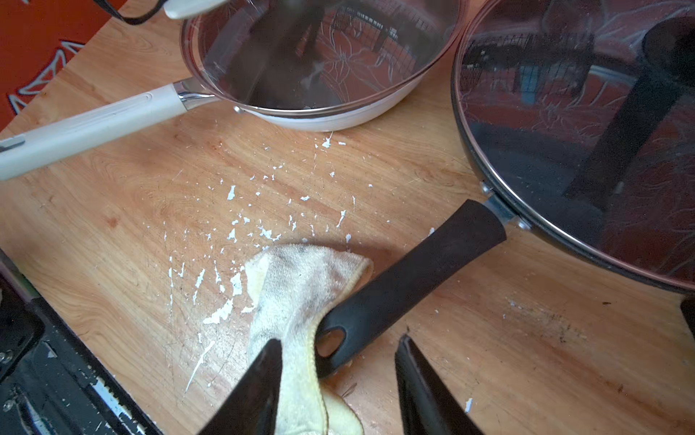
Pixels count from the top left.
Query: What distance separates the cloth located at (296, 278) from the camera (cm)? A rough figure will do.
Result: 24 cm
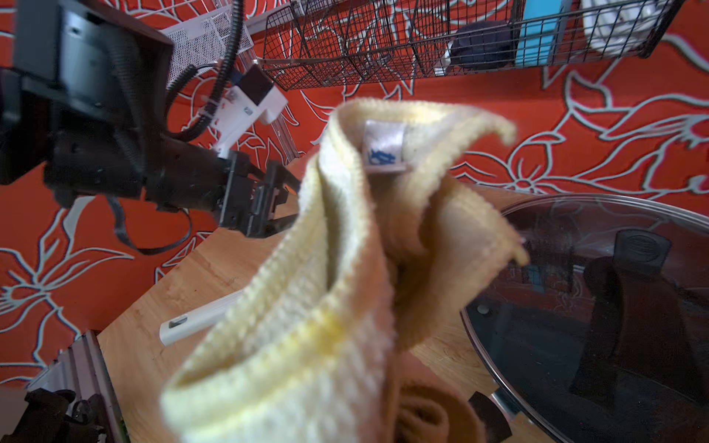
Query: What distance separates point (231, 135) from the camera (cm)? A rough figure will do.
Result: 26 cm
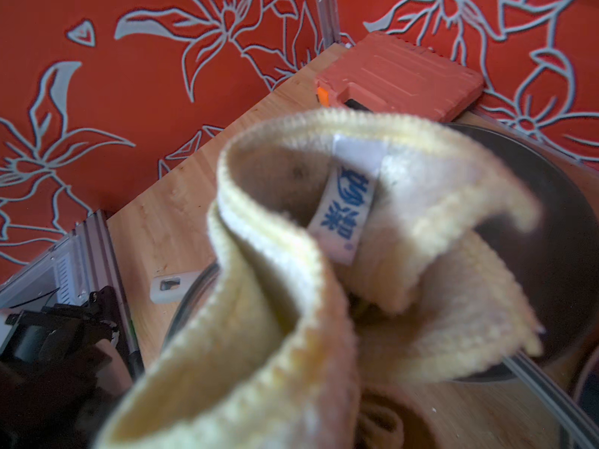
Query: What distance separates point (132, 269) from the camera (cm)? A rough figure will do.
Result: 52 cm
